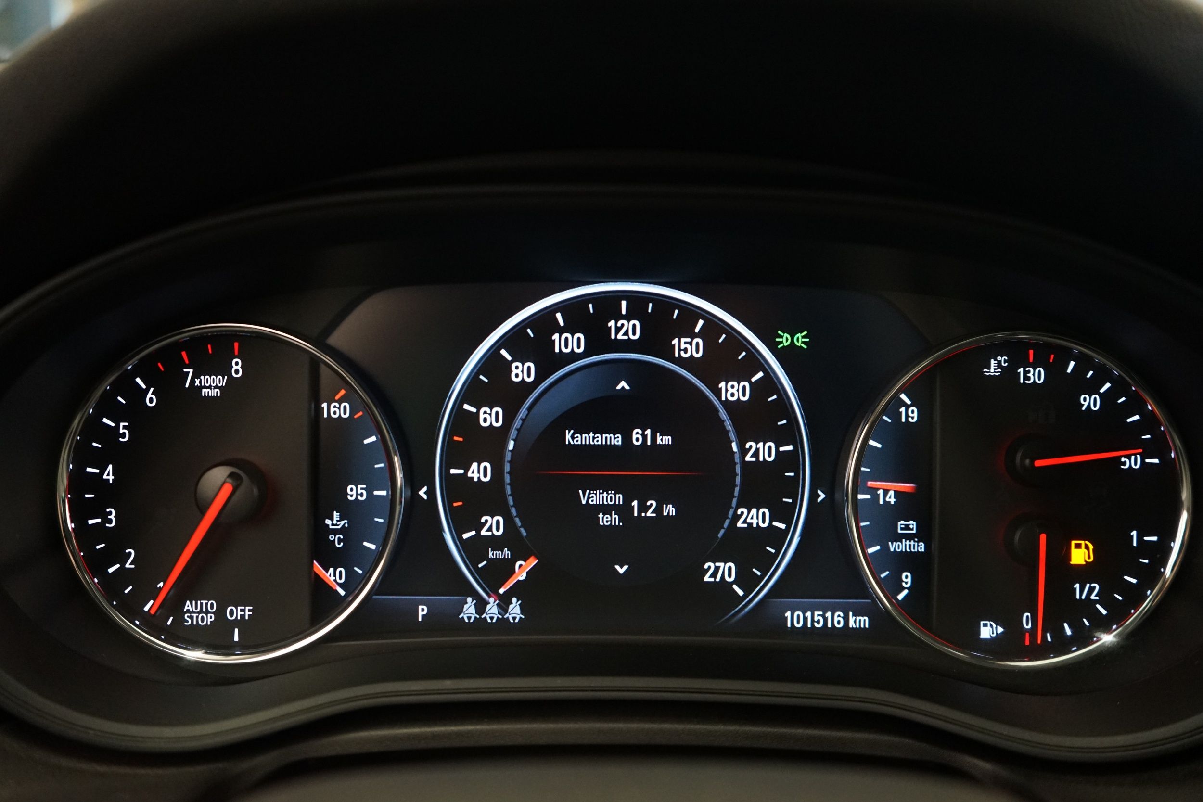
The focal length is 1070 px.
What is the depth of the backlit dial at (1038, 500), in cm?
30.5
